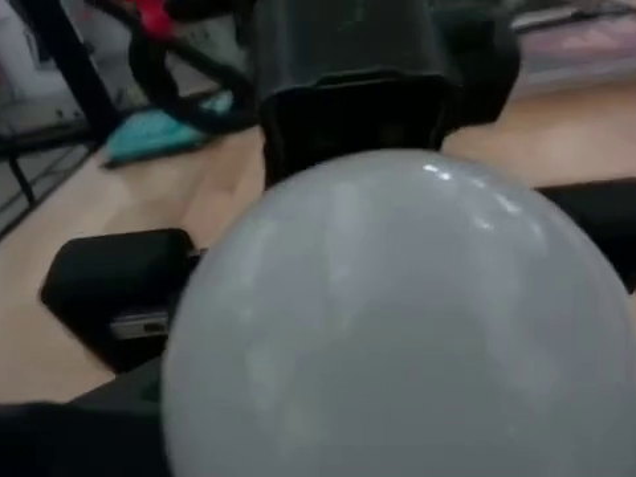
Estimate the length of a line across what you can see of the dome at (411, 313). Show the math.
True size ~ 6.9 cm
Endpoints: (178, 313), (630, 313)
Size in pixels = 630 - 178 = 452 px
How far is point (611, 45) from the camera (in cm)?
46.2
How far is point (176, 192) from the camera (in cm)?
43.5
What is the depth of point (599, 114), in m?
0.391
